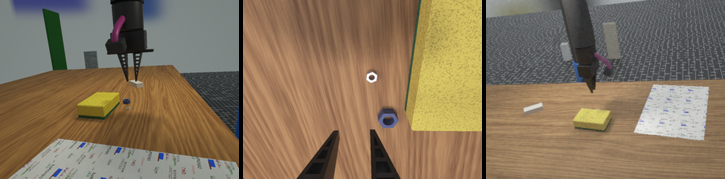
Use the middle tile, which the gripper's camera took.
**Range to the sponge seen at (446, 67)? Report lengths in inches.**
4.9

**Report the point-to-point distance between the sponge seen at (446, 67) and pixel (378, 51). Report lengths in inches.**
2.4

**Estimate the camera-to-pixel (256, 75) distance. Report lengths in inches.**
6.6

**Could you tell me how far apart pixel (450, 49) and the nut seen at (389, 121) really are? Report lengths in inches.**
3.9

